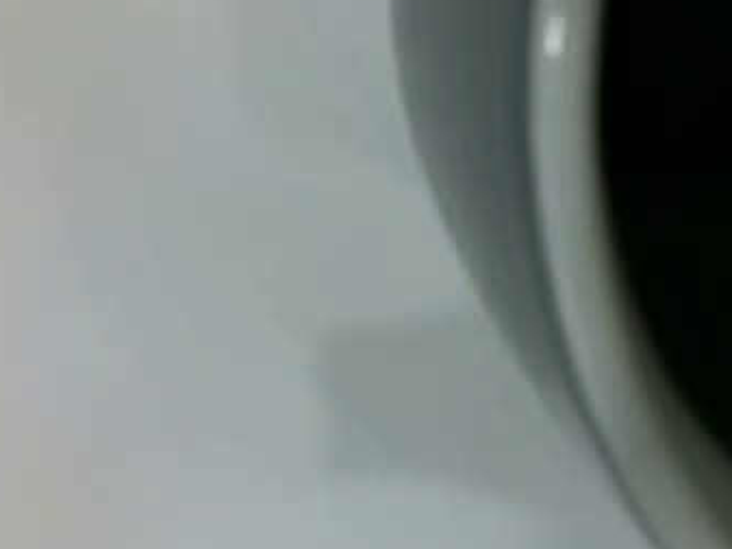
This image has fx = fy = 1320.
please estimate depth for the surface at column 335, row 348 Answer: Around 17.6 cm.
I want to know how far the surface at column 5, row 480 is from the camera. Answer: Around 18.8 cm.
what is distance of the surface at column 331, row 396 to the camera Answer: Around 17.9 cm.
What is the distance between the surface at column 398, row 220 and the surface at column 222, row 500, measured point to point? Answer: Around 4.9 cm.
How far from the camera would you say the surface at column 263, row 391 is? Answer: Around 18.0 cm.
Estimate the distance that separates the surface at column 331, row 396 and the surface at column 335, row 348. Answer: Around 0.7 cm.
